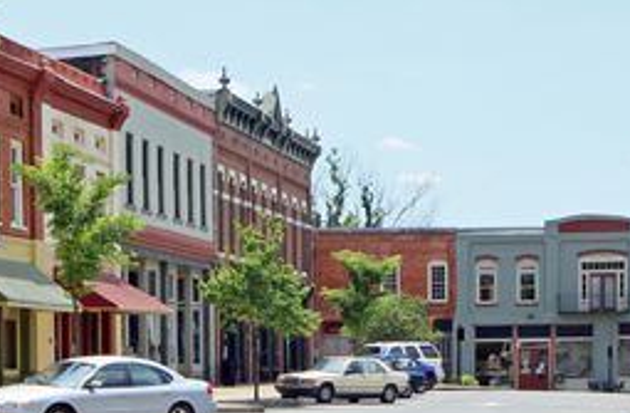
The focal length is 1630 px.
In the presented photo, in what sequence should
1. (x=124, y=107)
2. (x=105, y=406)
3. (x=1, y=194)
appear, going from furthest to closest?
(x=124, y=107), (x=1, y=194), (x=105, y=406)

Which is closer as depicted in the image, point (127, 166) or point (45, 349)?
point (45, 349)

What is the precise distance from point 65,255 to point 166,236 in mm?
15797

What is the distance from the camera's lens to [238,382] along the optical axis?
212 ft

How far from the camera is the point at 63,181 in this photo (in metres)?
38.6

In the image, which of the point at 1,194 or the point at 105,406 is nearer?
the point at 105,406

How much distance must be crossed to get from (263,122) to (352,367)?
66.7 ft

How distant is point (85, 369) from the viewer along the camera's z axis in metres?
27.2

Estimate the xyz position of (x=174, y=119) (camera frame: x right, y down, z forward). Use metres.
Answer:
(-4.83, -2.96, 55.76)

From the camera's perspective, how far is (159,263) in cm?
5488

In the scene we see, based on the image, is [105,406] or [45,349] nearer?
[105,406]

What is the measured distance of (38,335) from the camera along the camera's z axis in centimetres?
4173

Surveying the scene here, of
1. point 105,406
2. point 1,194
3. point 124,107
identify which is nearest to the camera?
point 105,406

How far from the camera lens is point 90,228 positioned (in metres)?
38.6

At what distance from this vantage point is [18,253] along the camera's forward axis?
40434 mm

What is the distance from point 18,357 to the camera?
1618 inches

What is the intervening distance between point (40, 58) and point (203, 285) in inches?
472

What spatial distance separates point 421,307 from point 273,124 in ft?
47.4

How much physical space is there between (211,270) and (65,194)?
66.5 ft

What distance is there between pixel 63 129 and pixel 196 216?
14897 millimetres

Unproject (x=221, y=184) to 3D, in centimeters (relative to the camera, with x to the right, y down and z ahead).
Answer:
(-360, -85, 6250)

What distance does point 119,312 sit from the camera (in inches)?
1828

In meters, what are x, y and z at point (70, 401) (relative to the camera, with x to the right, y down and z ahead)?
(-3.95, 3.15, 26.27)
